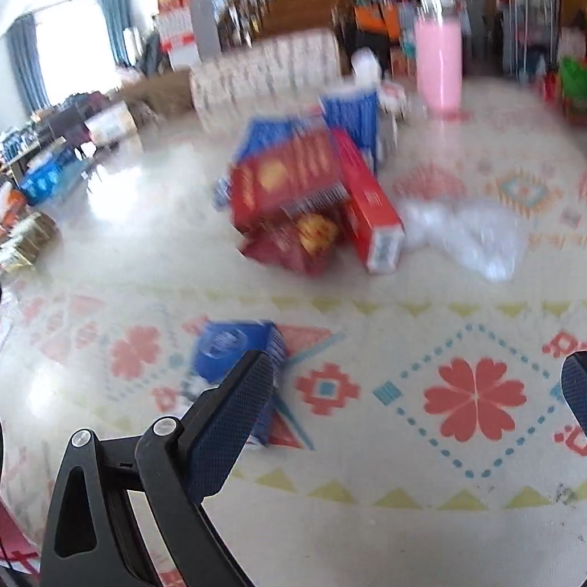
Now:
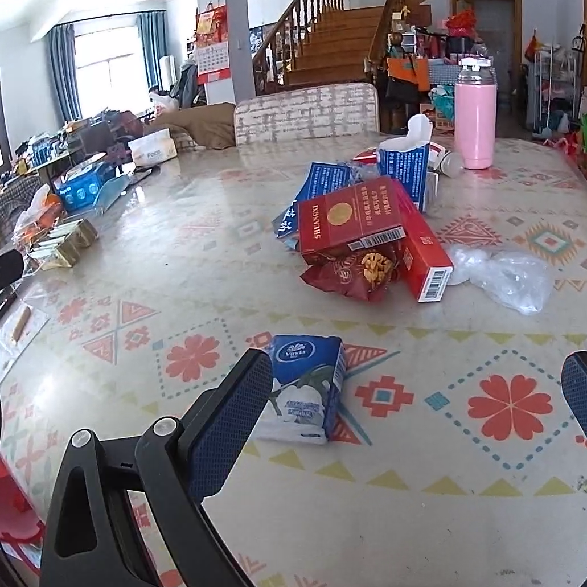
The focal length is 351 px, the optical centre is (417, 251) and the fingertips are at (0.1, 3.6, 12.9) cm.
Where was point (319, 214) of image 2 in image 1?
[252, 177]
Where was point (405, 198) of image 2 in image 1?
[352, 151]
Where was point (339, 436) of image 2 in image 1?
[278, 439]
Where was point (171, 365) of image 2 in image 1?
[115, 362]
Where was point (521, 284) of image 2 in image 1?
[487, 245]
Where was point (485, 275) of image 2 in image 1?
[446, 235]
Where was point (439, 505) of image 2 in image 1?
[391, 522]
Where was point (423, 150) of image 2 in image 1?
[372, 97]
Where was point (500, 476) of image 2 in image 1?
[462, 486]
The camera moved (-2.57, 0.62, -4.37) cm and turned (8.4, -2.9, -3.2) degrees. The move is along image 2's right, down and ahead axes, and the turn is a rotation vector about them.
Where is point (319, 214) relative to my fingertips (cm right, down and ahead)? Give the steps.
Match in image 1: (252, 177)
Lens distortion: too large to triangulate
Depth: about 29.6 cm
Right of the camera: about -8.5 cm
Down from the camera: about -3.2 cm
Offset = (right, down, depth) - fingertips = (-8.5, -3.2, 29.6) - (0.1, 3.6, 12.9) = (-8.6, -6.8, 16.7) cm
If I closed now, would that point be between the fingertips? no
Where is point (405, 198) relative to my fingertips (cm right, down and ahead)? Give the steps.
Match in image 1: (352, 151)
Lens distortion: too large to triangulate
Depth: about 33.5 cm
Right of the camera = (x - centre x) * depth / focal length = (405 - 417) * 33.5 / 351 = -1.1 cm
Down from the camera = (y - centre y) * depth / focal length = (198 - 251) * 33.5 / 351 = -5.1 cm
Offset = (right, down, depth) - fingertips = (-1.1, -5.1, 33.5) - (0.1, 3.6, 12.9) = (-1.2, -8.7, 20.6) cm
If I closed now, would that point be between the fingertips? no
